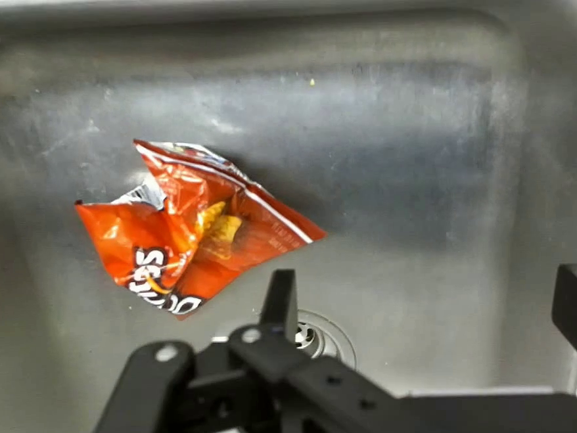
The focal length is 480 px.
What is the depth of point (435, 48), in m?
0.316
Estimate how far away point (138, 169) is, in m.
0.347
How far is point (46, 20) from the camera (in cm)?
27.6
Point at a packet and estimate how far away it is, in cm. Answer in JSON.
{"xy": [197, 225], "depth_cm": 29.7}
